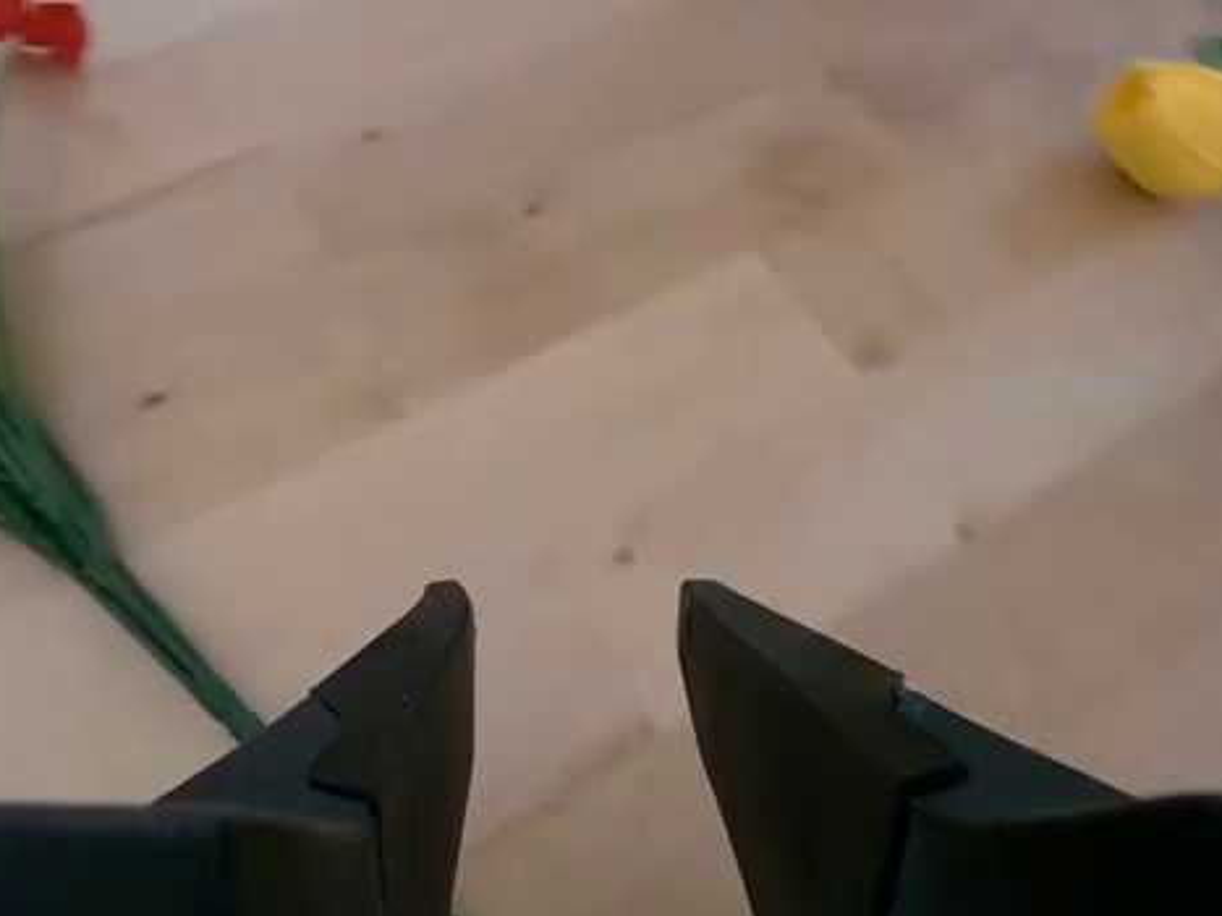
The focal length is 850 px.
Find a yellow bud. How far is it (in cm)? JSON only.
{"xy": [1186, 116], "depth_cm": 22.5}
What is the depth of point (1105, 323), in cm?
23.3
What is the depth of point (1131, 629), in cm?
19.9
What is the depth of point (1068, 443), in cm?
21.7
